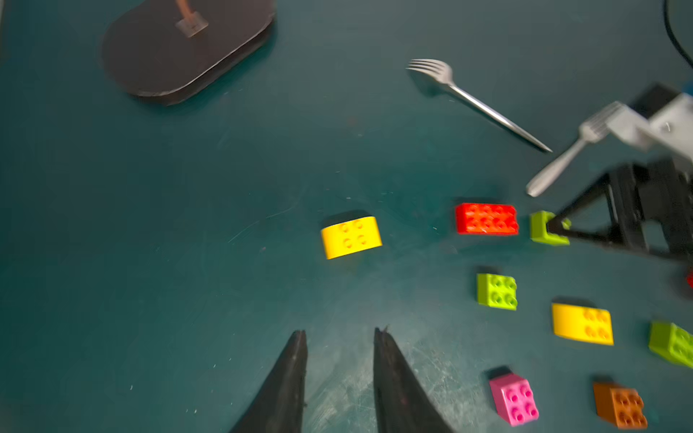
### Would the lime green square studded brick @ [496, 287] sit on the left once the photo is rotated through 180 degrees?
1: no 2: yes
2

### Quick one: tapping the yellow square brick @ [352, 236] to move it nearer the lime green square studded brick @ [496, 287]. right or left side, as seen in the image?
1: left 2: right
1

